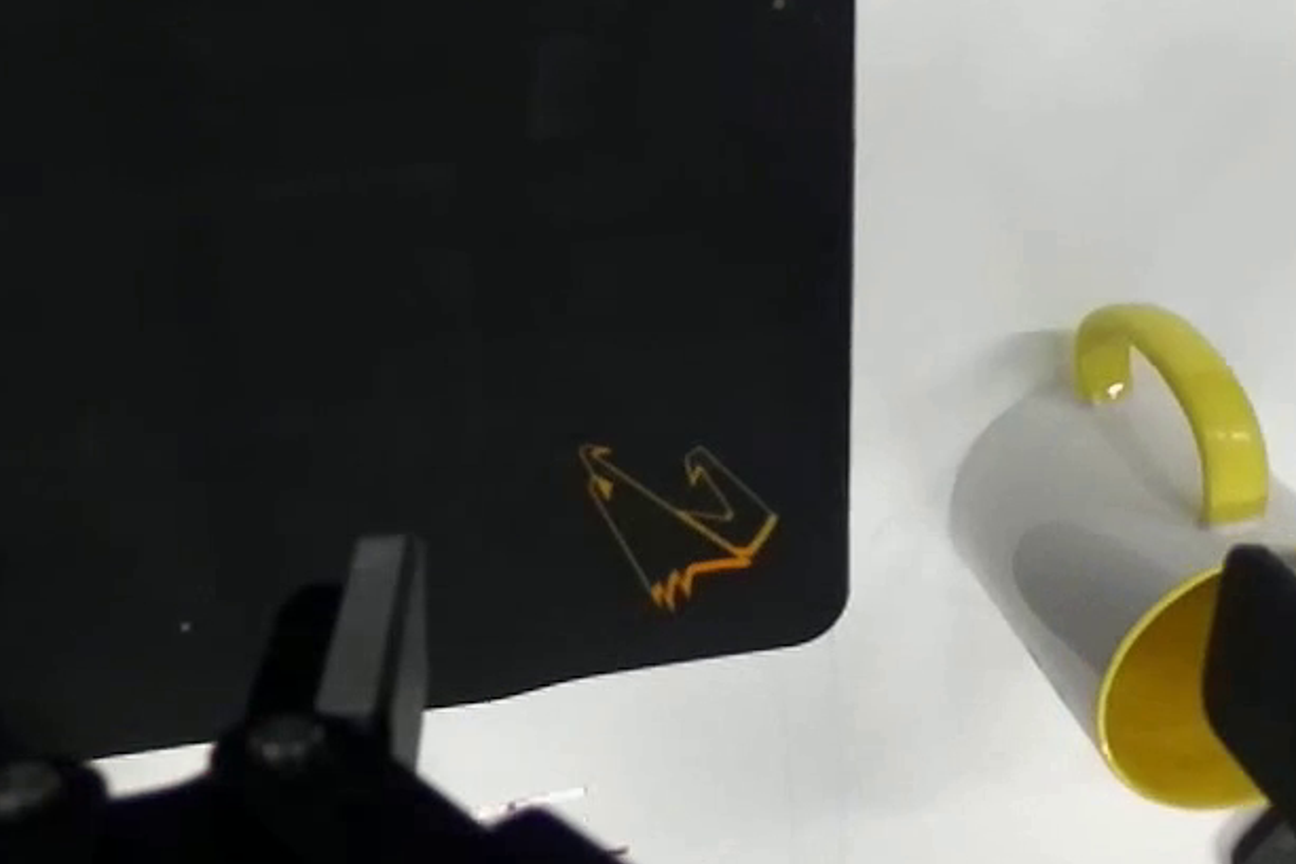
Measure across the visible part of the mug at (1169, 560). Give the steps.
Physical size ≈ 7.6 cm
Endpoints: (1038, 663), (1274, 480)
Size in the image = √((1274 - 1038)² + (663 - 480)²) = 299 px
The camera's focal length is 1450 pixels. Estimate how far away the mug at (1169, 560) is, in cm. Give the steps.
Depth = focal length · physical size / size in the image = 1450 · 7.6 / 299 = 36.9 cm
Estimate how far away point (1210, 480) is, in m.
0.342
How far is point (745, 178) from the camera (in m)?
0.382
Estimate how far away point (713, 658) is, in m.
0.454
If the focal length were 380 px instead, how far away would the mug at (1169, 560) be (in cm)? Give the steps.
Depth = focal length · physical size / size in the image = 380 · 7.6 / 299 = 9.7 cm
